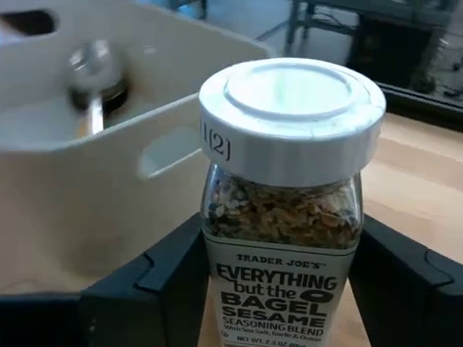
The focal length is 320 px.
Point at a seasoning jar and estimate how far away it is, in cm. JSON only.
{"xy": [293, 109], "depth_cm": 6.5}
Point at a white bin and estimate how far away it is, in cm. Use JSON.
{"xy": [108, 185], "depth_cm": 11.7}
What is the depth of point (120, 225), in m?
0.136
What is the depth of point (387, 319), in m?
0.081
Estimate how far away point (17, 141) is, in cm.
21.7
